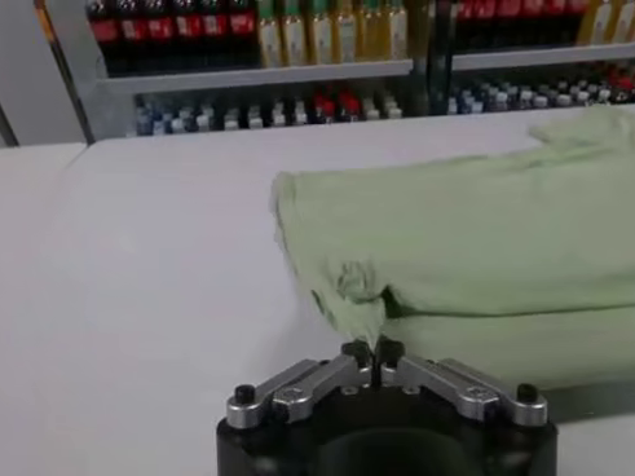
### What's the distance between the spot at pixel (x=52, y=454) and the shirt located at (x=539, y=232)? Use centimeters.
I'd say 38.5 cm.

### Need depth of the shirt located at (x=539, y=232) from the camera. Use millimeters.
Roughly 367 mm.

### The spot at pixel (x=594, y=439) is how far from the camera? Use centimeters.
Its depth is about 22.0 cm.

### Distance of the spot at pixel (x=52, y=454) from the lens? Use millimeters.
Estimated at 235 mm.

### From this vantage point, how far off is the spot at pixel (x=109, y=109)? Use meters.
Roughly 1.293 m from the viewpoint.

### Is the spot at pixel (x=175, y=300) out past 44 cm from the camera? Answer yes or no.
no

